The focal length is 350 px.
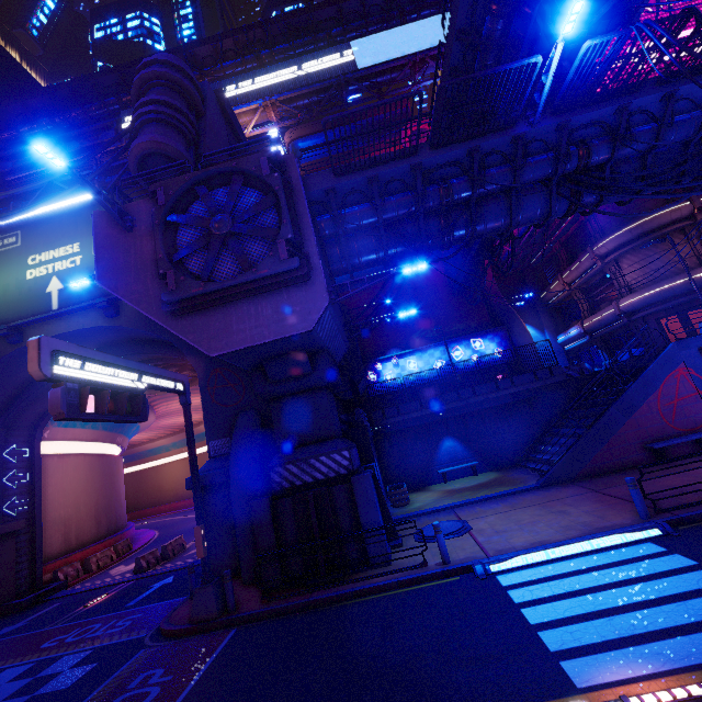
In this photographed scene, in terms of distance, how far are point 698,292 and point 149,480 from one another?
2730 inches

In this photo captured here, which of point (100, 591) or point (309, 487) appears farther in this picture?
point (100, 591)

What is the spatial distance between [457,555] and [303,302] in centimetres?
863

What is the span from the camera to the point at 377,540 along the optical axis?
1077cm

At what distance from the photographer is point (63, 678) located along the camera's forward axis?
896 centimetres

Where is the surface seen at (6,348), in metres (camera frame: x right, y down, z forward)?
(-16.85, -0.13, 17.14)

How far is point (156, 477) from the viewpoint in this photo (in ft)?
190

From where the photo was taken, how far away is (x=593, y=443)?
1531cm

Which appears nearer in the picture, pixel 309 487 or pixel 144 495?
pixel 309 487

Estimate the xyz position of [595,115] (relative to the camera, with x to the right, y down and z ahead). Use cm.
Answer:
(810, -781, 1165)

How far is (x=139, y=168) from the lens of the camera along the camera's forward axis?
50.6 ft

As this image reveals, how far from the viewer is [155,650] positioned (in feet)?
30.2

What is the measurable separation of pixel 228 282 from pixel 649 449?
18.2 meters

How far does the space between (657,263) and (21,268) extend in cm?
3761

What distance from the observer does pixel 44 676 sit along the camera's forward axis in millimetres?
9336

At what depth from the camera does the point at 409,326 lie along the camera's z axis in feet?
103

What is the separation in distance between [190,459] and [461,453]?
16265 mm

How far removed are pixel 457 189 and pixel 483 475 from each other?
52.4ft

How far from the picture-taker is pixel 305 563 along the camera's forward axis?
1098 centimetres

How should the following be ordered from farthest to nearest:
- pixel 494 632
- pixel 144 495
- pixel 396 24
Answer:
pixel 144 495 > pixel 396 24 > pixel 494 632

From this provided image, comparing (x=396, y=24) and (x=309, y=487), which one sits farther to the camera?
(x=396, y=24)

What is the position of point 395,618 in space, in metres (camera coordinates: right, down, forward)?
(1.00, 6.04, 7.93)

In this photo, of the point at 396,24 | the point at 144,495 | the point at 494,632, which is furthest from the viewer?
the point at 144,495
